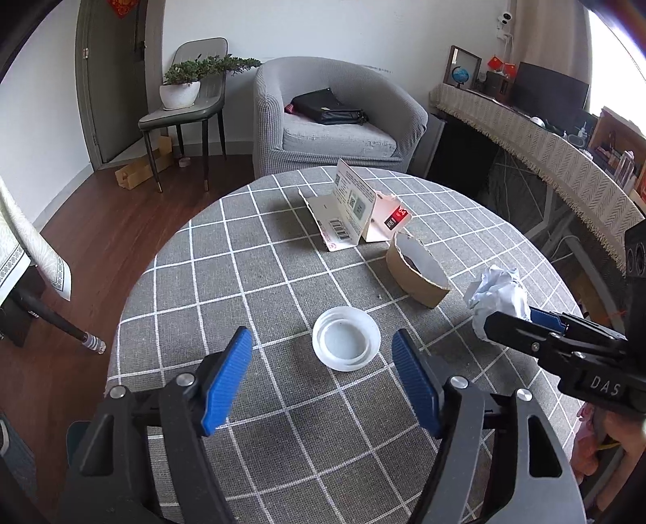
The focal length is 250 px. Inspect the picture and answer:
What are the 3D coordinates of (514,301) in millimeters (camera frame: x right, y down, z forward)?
(126, 22, 125)

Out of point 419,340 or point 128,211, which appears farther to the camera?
point 128,211

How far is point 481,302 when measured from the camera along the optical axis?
0.446ft

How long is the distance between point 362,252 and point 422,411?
148 mm

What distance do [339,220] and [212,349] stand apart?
0.501 feet

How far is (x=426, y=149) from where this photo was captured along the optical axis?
4.317 ft

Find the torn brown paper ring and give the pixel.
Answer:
(418, 274)

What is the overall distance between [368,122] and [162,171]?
50.76 inches

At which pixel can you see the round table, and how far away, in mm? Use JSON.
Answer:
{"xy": [250, 258], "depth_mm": 184}

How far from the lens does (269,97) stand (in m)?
0.677

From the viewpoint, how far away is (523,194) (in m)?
1.034

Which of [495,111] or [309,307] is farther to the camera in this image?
[495,111]

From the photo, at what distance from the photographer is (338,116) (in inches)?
37.66

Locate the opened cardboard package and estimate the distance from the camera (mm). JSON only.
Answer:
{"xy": [351, 216], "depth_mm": 209}

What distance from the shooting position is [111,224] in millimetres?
922

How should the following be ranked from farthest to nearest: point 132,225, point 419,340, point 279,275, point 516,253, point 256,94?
point 132,225 → point 256,94 → point 516,253 → point 279,275 → point 419,340

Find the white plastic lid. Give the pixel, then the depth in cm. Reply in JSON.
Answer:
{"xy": [346, 337], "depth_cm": 14.6}

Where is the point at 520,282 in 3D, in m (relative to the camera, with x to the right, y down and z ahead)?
(0.140, 0.010, 0.132)

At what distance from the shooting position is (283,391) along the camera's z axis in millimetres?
123

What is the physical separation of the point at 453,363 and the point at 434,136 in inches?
58.66

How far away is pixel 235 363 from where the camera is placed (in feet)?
0.298
